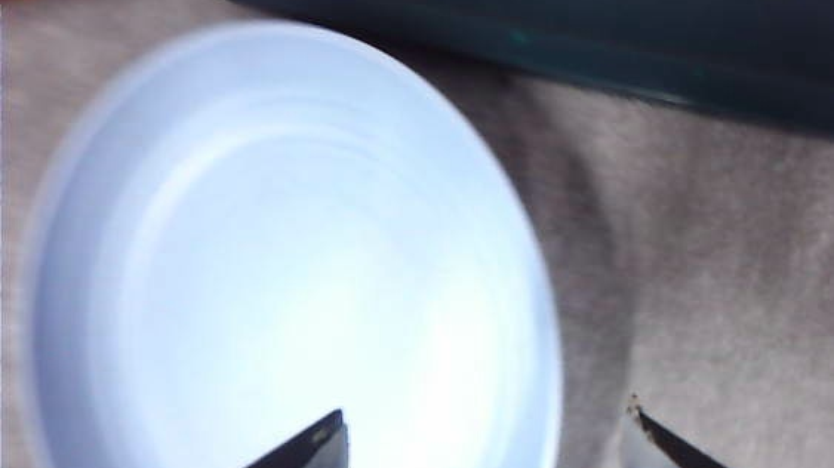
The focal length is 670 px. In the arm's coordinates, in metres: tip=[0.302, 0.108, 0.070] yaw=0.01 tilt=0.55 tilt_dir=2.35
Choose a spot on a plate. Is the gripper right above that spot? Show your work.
Plate: at (282, 240)
Spot straight below the gripper: (545, 402)
Offset right in the picture ≈ -0.095 m
Offset up in the picture ≈ 0.045 m
Picture right, in the arm's axes = (cos(yaw), sin(yaw)) = (cos(0.01), sin(0.01)) = (1.000, 0.010)
Picture up, in the arm's axes = (-sin(yaw), cos(yaw)) = (-0.010, 1.000)
Move = offset right × picture right + offset up × picture up = -0.095 × (1.000, 0.010) + 0.045 × (-0.010, 1.000) = (-0.095, 0.044) m
New position = tip + move = (0.302, 0.108) + (-0.095, 0.044) = (0.207, 0.152) m
Length of the move = √((-0.095)² + 0.044²) = 0.105 m
Lined up (within 0.02 m)? 0.105 ≥ 0.02, so no
